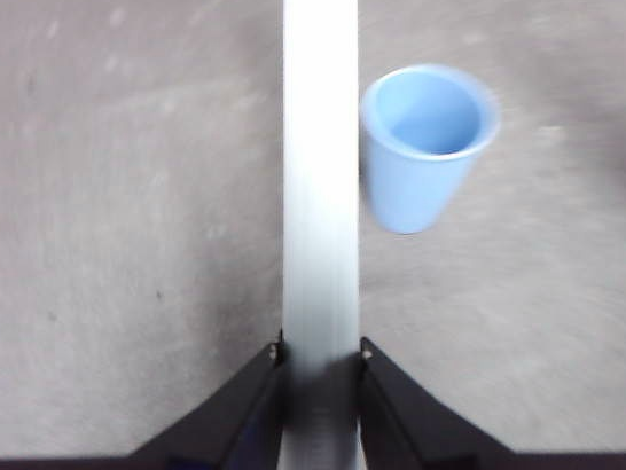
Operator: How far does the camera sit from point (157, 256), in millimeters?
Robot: 400 mm.
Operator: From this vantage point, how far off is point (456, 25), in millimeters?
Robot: 558 mm.
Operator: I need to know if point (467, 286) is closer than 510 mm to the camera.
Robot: Yes.
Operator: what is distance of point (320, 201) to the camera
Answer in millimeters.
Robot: 117 mm.
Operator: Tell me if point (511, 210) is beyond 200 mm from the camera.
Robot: Yes.
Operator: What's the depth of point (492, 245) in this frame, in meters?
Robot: 0.411 m.
